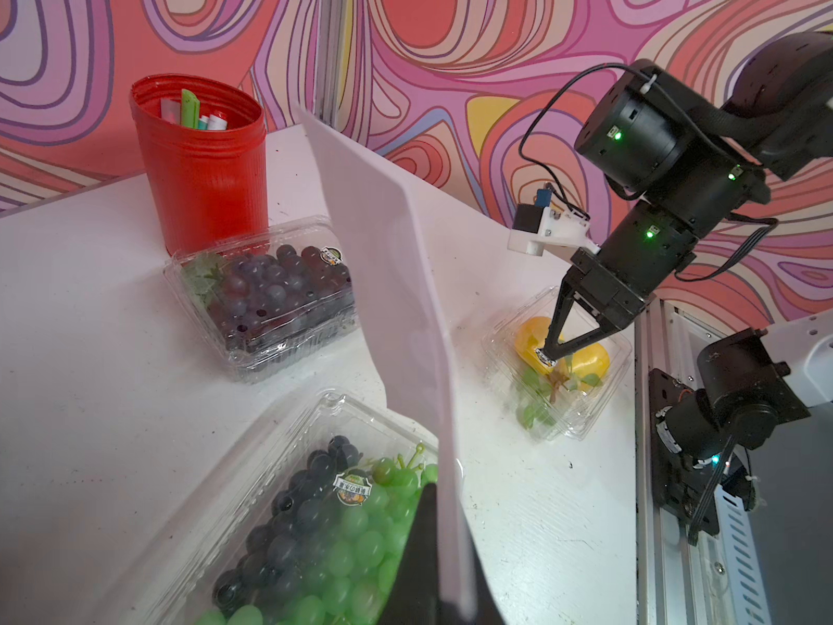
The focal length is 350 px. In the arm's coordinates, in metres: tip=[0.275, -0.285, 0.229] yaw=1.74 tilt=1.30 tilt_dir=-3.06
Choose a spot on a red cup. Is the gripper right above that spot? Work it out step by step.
Red cup: pixel (205, 173)
Where the gripper would land: (437, 504)
Error right in the image: about -0.192 m
Error up in the image: about 0.277 m
Image right, in the arm's axes = (cos(yaw), sin(yaw)) = (cos(1.74), sin(1.74)) = (-0.168, 0.986)
Image up, in the arm's axes = (-sin(yaw), cos(yaw)) = (-0.986, -0.168)
Move = error right * image right + error up * image up = -0.192 * (-0.168, 0.986) + 0.277 * (-0.986, -0.168) = (-0.241, -0.236) m
New position = tip + move = (0.275, -0.285) + (-0.241, -0.236) = (0.034, -0.521) m
Distance to move = sqrt((-0.241)^2 + (-0.236)^2) = 0.337 m
Lined up (within 0.02 m)? 0.337 >= 0.02, so no
